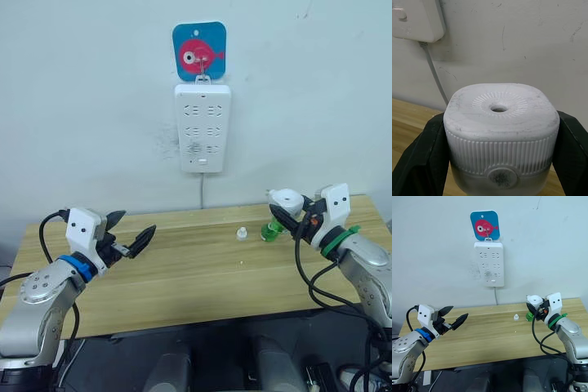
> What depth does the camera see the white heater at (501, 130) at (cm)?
6.4cm.
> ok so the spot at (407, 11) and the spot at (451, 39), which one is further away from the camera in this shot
The spot at (451, 39).
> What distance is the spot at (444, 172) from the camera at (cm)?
7.3cm.
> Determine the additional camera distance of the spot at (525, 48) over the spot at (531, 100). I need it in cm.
10.6cm.
